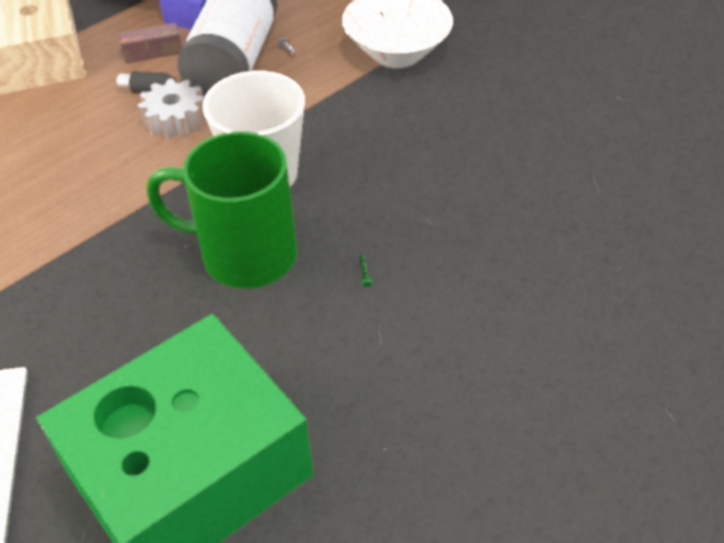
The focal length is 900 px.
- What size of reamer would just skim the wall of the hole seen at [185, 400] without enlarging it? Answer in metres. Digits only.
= 0.016
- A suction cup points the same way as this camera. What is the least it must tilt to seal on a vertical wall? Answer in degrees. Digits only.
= 49
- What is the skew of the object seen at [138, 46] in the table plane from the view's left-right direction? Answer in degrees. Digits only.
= 17
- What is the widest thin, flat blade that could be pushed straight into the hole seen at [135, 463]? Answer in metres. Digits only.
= 0.016
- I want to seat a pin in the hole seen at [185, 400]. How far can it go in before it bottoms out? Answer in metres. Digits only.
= 0.004
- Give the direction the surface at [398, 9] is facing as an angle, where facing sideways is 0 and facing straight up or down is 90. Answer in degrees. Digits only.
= 37
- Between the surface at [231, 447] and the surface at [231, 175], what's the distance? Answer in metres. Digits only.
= 0.244
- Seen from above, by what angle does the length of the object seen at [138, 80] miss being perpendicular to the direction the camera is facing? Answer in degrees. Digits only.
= 7
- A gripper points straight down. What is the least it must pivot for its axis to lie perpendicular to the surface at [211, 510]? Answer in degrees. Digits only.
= 90
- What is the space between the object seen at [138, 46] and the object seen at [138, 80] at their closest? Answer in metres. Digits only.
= 0.033
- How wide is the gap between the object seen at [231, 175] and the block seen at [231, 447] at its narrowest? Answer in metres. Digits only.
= 0.077
